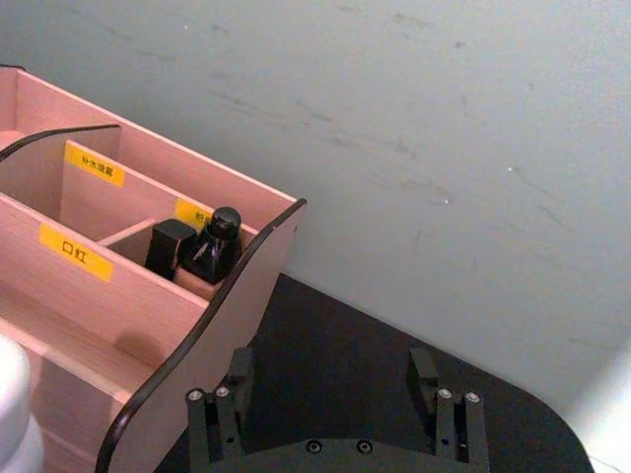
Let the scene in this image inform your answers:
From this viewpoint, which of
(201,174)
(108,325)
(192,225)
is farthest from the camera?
(201,174)

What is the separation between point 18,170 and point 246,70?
23.1 cm

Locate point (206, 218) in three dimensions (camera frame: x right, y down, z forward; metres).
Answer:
(-0.070, -0.012, 0.255)

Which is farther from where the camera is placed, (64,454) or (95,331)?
(95,331)

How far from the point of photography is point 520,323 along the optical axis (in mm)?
407

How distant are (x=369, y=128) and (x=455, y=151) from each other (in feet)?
0.277

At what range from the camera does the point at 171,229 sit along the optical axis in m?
0.224

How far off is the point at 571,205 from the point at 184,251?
342 mm

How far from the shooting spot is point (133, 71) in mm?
431

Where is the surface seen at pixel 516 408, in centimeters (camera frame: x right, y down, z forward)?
(20.7, 17.6, 39.3)

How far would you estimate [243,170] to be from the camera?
0.434m

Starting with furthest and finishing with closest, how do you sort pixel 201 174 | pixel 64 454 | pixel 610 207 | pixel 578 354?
pixel 578 354 > pixel 610 207 > pixel 201 174 > pixel 64 454

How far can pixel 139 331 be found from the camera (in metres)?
0.223

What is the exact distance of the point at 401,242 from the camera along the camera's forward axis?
0.412m

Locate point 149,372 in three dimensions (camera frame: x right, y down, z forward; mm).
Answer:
(-96, 80, 227)

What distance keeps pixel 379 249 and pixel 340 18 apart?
23.0 centimetres

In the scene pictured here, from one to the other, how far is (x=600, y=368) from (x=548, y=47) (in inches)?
12.71

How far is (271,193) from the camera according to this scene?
0.961ft

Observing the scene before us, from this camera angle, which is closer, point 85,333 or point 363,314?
point 85,333

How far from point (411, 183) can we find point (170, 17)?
0.992ft

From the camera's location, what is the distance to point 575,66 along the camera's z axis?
0.320 m

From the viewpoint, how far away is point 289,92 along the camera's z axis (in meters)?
0.391

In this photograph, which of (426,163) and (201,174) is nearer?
(201,174)
